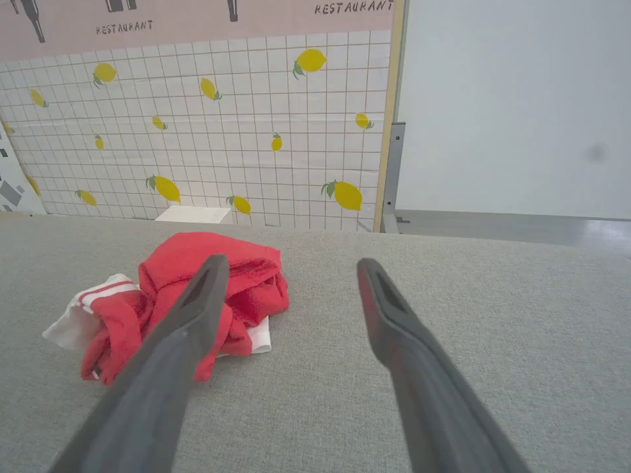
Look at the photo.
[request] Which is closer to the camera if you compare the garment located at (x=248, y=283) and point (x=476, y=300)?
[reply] the garment located at (x=248, y=283)
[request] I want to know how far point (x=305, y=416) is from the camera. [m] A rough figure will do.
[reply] 0.24 m
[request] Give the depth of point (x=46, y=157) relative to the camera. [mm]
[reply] 1041 mm
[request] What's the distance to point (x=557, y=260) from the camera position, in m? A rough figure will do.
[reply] 0.43 m
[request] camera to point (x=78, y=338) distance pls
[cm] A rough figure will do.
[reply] 23 cm
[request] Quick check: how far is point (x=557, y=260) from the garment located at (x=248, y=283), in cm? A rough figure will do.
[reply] 39 cm
